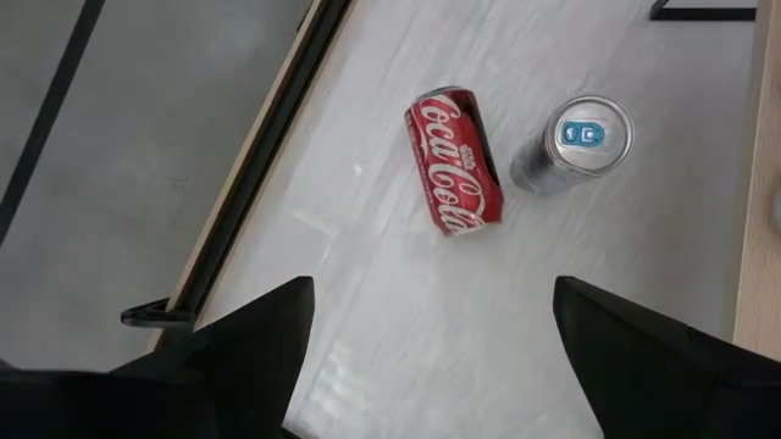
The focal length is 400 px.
Input: If the picture were rotated 90 degrees clockwise, would the red Coca-Cola can at [457, 168] appear above or below the small silver can at [581, 148]?
Output: above
Input: Approaching the small silver can at [581, 148] to sweep it over to the red Coca-Cola can at [457, 168]: come at it from the left or right, in camera terms?
Output: right
